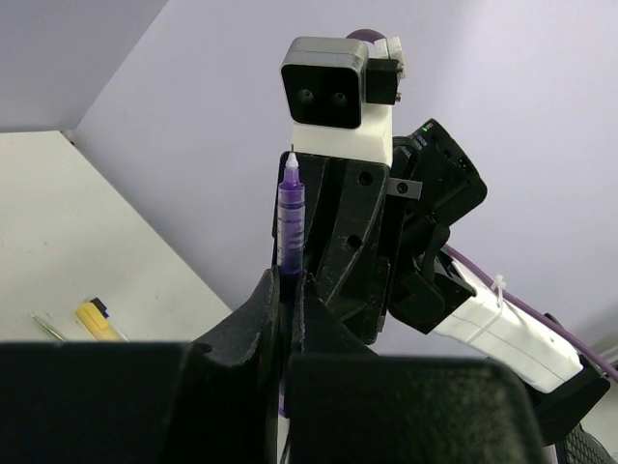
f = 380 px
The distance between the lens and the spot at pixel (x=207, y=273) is 0.81 m.
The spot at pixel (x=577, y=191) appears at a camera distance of 0.65 m.
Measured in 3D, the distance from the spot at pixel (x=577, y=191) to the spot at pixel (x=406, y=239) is 0.53 m.
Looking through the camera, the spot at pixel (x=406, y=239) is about 0.29 m away.
